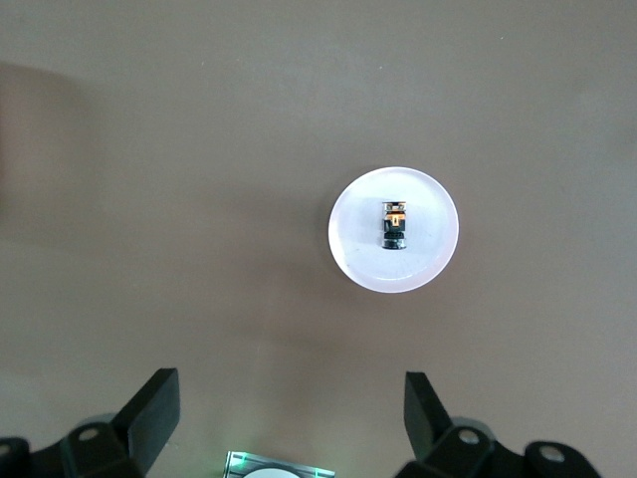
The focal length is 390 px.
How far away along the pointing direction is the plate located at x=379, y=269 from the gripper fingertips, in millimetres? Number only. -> 417
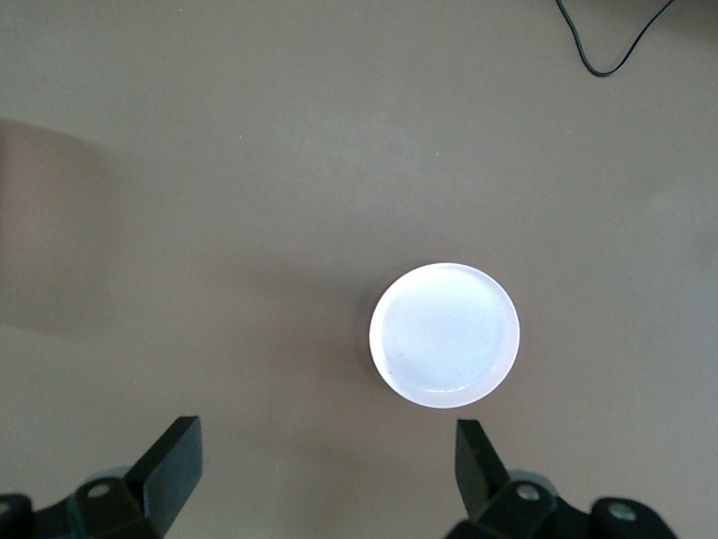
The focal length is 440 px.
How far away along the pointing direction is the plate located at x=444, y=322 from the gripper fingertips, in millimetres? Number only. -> 382
